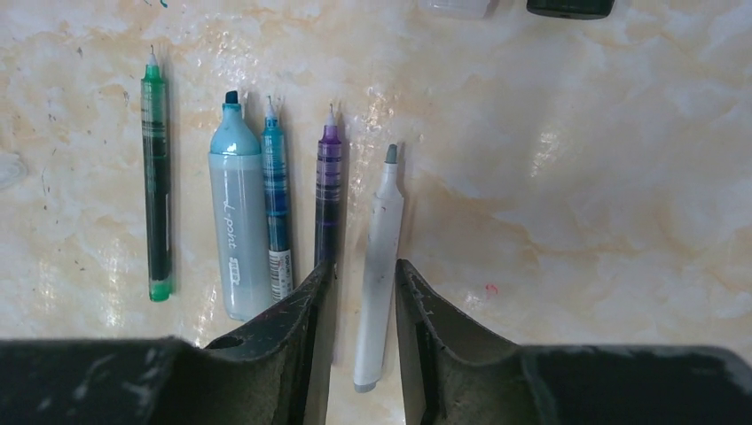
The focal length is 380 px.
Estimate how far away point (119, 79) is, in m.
0.176
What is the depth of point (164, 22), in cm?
16.1
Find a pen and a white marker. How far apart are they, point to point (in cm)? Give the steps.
Pen: at (152, 83), depth ≈ 16.4 cm
White marker: at (387, 197), depth ≈ 15.0 cm
Difference across the image ≈ 11.2 cm
Depth difference = 16.4 - 15.0 = 1.4 cm
Total distance = sqrt(difference across the image^2 + depth difference^2) = sqrt(11.2^2 + 1.4^2) = 11.3 cm
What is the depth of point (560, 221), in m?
0.140
